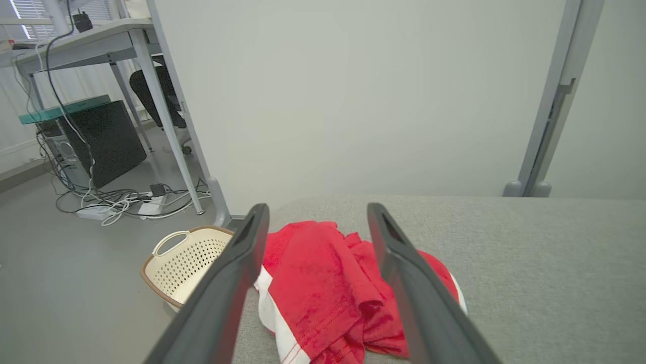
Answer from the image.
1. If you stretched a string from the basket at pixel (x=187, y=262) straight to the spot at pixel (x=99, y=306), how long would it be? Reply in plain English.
Straight-line distance, the basket at pixel (x=187, y=262) to the spot at pixel (x=99, y=306): 0.323m.
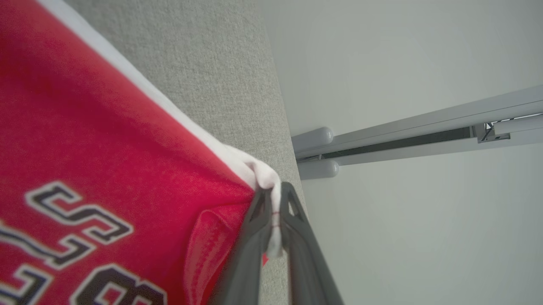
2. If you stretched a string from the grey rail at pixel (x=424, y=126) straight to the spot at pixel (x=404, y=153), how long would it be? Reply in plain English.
Straight-line distance, the grey rail at pixel (x=424, y=126) to the spot at pixel (x=404, y=153): 0.053m.
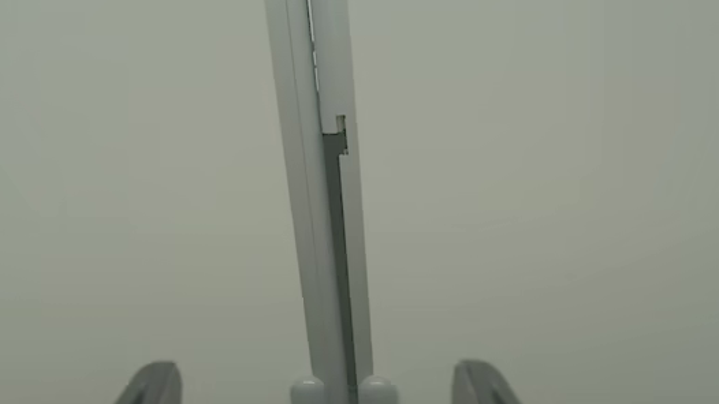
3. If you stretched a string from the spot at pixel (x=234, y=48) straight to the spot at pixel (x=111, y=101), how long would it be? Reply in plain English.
Straight-line distance, the spot at pixel (x=234, y=48) to the spot at pixel (x=111, y=101): 0.130m.
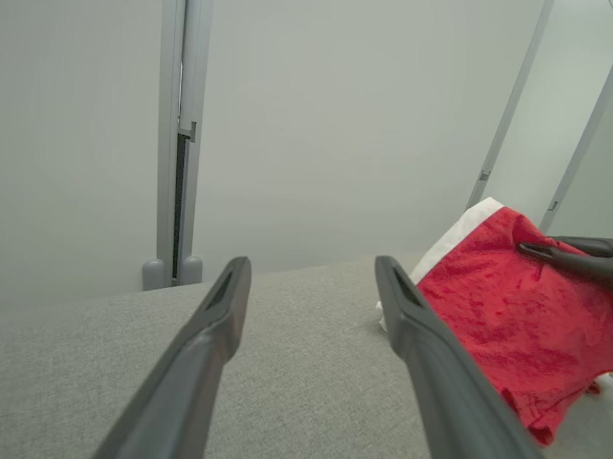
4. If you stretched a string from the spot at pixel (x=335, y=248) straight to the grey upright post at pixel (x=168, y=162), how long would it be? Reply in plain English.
Straight-line distance, the spot at pixel (x=335, y=248) to the grey upright post at pixel (x=168, y=162): 0.487m.
